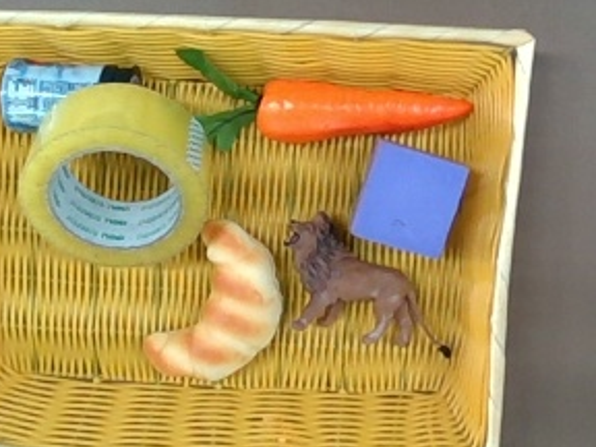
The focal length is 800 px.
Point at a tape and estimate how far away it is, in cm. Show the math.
Pixel: (135, 121)
Opposite edges: (21, 174), (205, 174)
Span in the image = 205 - 21 = 184 px
Physical span ~ 10.8 cm
Distance from the camera = focal length * physical span / span in the image = 800 * 10.8 / 184 = 47.0 cm
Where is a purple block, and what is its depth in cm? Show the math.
Pixel: (410, 195)
Opposite edges: (394, 246), (424, 153)
Span in the image = sqrt((424 - 394)**2 + (246 - 153)**2) = 98 px
Physical span ~ 6.1 cm
Distance from the camera = focal length * physical span / span in the image = 800 * 6.1 / 98 = 49.8 cm
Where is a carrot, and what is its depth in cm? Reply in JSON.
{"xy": [290, 110], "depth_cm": 52.3}
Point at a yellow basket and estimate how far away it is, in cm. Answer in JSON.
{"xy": [30, 369], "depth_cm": 56.9}
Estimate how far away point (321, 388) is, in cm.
57.6
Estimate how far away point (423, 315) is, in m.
0.567
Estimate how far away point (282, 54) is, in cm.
50.7
